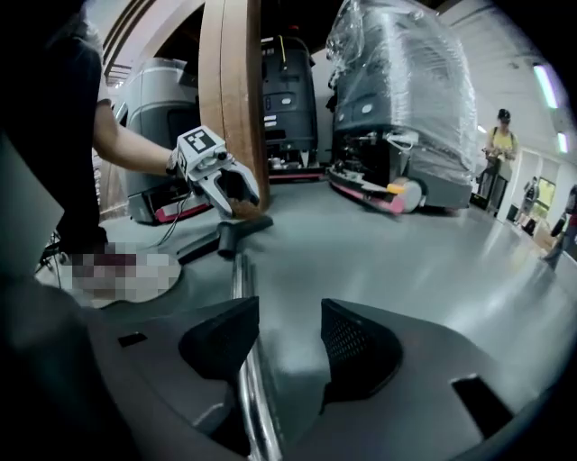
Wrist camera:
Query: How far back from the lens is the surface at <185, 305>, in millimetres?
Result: 180
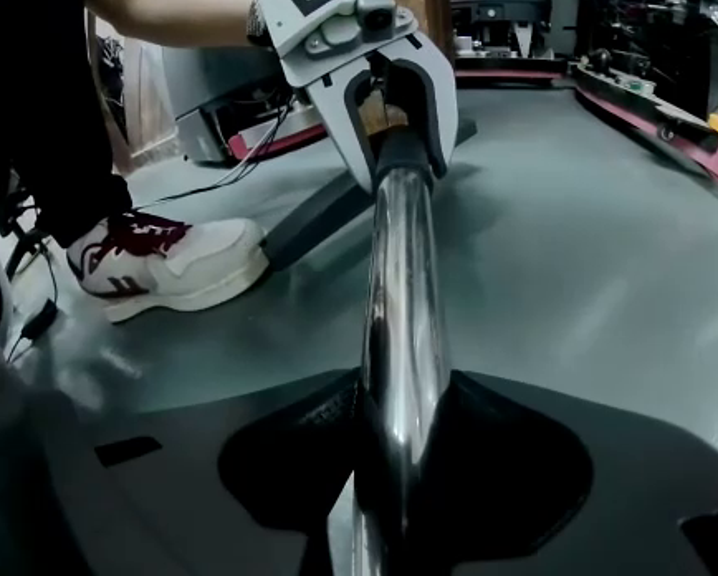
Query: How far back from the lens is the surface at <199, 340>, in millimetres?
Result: 229
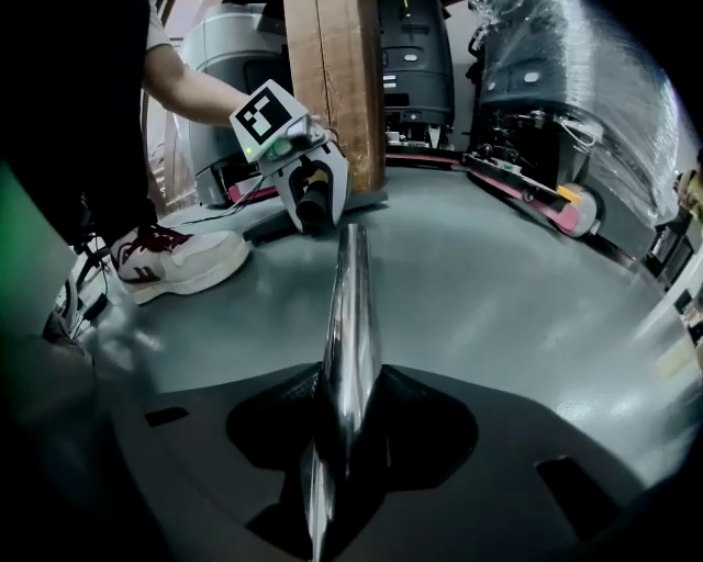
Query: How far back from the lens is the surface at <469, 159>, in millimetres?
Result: 515
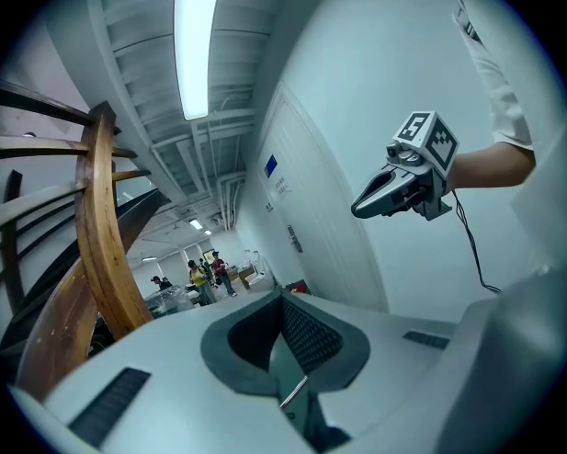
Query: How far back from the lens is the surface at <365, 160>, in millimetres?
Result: 606
